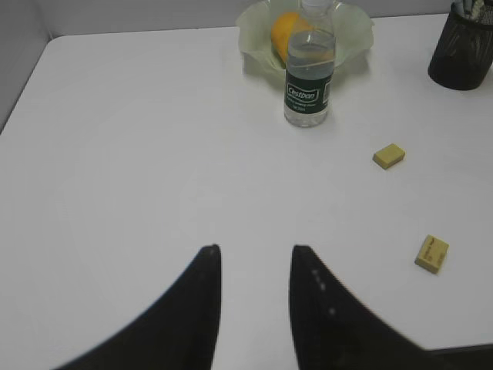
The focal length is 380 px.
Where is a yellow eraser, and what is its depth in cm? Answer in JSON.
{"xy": [432, 254], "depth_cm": 36.5}
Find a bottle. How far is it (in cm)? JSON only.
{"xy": [312, 40], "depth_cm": 42.5}
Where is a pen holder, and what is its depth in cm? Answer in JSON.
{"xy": [463, 57], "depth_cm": 52.3}
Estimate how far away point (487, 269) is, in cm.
36.6
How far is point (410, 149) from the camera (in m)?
0.473
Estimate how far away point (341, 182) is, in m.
0.441
